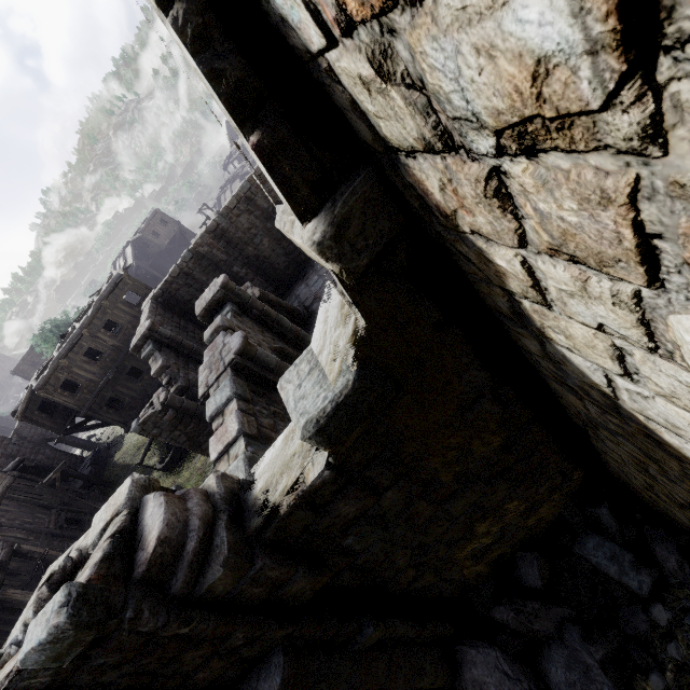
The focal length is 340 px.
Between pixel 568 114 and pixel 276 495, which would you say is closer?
pixel 568 114

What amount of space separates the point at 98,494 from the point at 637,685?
28.0m

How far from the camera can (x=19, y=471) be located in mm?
21719

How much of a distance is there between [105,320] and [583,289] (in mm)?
27354

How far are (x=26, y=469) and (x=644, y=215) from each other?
101 ft

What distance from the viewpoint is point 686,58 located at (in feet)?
1.74

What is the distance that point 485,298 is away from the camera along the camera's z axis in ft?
7.80

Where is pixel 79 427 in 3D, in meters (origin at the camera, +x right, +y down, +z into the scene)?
(-18.86, 5.85, 24.48)

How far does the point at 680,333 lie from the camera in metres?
1.07

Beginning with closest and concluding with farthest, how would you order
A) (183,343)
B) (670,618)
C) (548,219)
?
(548,219) → (670,618) → (183,343)

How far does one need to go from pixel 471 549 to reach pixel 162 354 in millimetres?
15604

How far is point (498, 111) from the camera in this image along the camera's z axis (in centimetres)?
89

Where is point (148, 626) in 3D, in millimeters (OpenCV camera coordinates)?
(-1426, 2043, 2500)

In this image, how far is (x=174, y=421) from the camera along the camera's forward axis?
13078 millimetres

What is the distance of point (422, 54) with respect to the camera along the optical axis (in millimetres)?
922

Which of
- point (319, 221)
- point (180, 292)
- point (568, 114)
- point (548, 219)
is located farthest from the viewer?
point (180, 292)

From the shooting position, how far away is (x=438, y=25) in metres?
0.81

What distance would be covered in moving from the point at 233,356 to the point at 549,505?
6.44m

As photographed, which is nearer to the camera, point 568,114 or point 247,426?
point 568,114

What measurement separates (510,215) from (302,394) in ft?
6.57

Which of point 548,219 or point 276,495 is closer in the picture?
point 548,219

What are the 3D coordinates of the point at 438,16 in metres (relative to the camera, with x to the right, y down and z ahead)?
(0.21, -0.75, 0.79)

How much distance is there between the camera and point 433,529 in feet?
13.6
